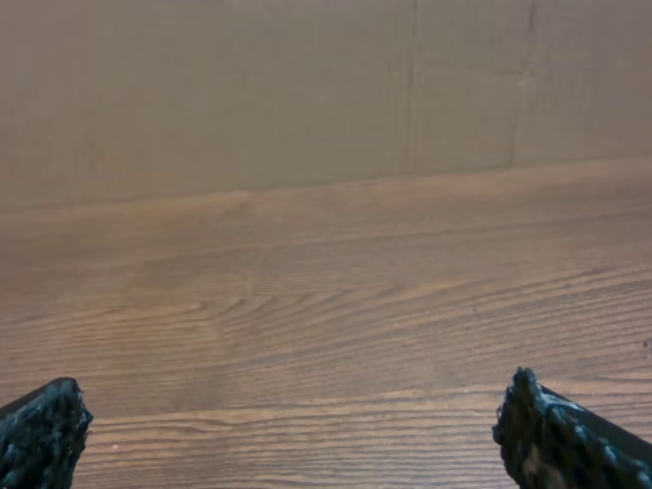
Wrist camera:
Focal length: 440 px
Which one is farther, camera-wise: the surface at <433, 166> or the surface at <283, 246>?
The surface at <433, 166>
What's the range from the camera to the surface at <376, 436>?
About 273 millimeters
The surface at <231, 266> is how far from the surface at <283, 246>?
About 61 millimeters
